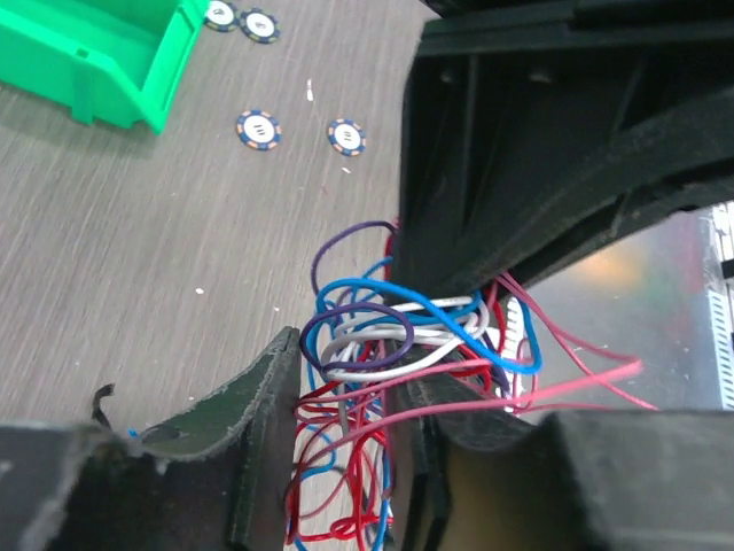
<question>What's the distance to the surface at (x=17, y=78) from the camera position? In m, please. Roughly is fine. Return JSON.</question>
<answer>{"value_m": 0.35}</answer>
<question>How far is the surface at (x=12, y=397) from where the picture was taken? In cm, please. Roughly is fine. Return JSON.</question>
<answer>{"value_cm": 30}</answer>
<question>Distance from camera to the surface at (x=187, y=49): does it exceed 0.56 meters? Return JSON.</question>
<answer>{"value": false}</answer>
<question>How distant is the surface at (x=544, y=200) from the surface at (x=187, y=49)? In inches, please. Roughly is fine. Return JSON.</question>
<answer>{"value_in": 15}</answer>
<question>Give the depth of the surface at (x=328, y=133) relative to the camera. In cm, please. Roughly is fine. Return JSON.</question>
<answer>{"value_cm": 48}</answer>
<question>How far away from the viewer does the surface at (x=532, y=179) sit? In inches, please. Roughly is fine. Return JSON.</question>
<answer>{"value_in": 5}</answer>
